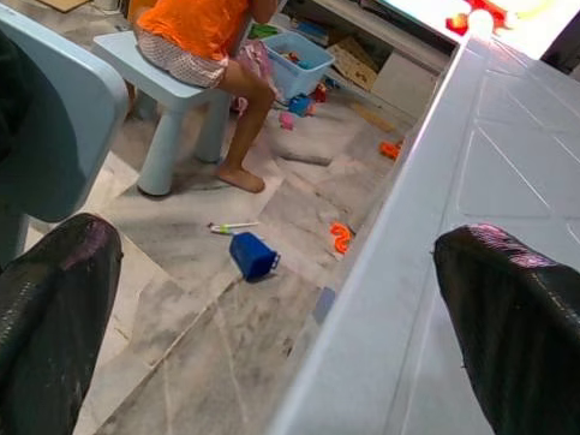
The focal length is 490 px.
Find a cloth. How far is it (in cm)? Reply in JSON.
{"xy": [189, 69], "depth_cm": 111.3}
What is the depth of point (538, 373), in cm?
7.1
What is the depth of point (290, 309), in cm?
114.7
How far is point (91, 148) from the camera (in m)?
0.42
